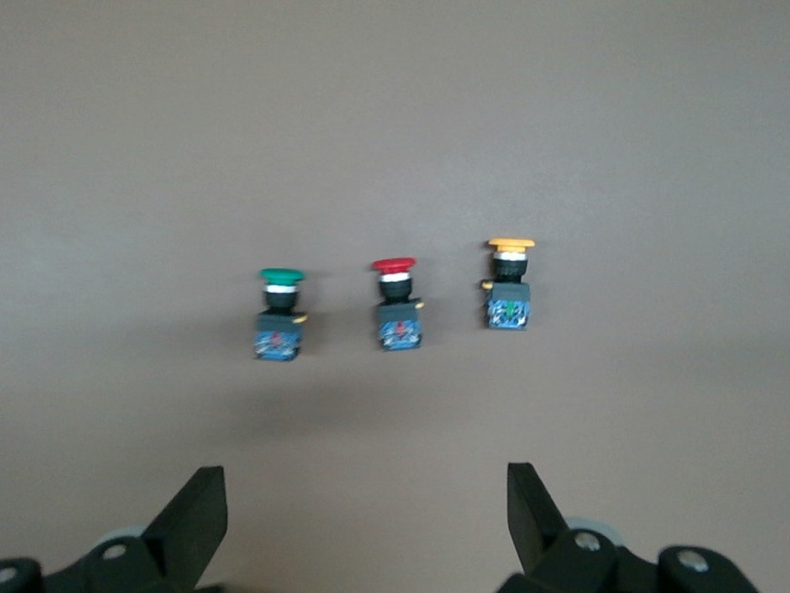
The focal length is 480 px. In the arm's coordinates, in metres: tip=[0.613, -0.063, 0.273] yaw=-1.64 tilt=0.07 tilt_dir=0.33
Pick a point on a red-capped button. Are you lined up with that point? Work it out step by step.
Red-capped button: at (399, 264)
Where the gripper would land: (391, 352)
Error right in the image: about 0.009 m
Error up in the image: about 0.076 m
Image right, in the arm's axes = (cos(yaw), sin(yaw)) = (cos(-1.64), sin(-1.64)) = (-0.069, -0.998)
Image up, in the arm's axes = (-sin(yaw), cos(yaw)) = (0.998, -0.069)
Move = error right * image right + error up * image up = 0.009 * (-0.069, -0.998) + 0.076 * (0.998, -0.069) = (0.075, -0.014) m
New position = tip + move = (0.613, -0.063) + (0.075, -0.014) = (0.688, -0.077) m
Length of the move = sqrt(0.075^2 + (-0.014)^2) = 0.076 m
Lined up (within 0.02 m)? 0.076 >= 0.02, so no
